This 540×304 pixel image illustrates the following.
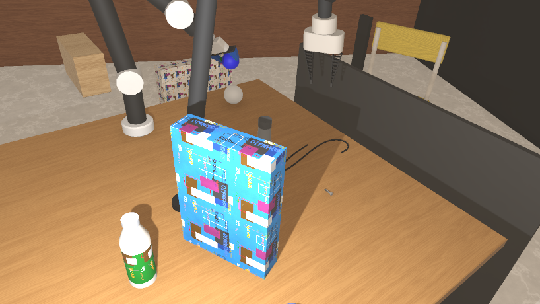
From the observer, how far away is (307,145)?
45.48 inches

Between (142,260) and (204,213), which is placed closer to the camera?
(142,260)

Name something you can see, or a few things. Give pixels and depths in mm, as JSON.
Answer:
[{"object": "bottle", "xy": [137, 252], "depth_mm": 673}, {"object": "box", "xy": [229, 191], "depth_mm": 675}, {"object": "ball", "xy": [233, 94], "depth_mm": 1308}]

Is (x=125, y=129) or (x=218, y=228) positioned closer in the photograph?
(x=218, y=228)

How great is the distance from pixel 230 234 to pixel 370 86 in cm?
84.9

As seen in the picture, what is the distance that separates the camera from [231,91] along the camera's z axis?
1.308 meters

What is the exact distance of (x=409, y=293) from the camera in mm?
746

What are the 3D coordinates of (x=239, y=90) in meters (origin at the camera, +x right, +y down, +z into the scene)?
(-0.105, -0.213, 1.321)

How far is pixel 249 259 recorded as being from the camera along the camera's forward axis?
748mm

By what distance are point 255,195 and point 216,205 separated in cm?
10.4

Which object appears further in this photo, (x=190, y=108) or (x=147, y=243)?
(x=190, y=108)

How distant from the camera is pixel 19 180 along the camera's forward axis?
0.967m

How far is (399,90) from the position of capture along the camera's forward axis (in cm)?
125.6

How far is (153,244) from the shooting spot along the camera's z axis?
2.689 ft

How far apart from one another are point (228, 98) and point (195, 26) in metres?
0.540

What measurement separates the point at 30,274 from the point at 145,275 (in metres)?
0.237

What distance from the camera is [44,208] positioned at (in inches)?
35.11

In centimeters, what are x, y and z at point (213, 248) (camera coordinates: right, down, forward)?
(-11.8, 20.1, 79.3)
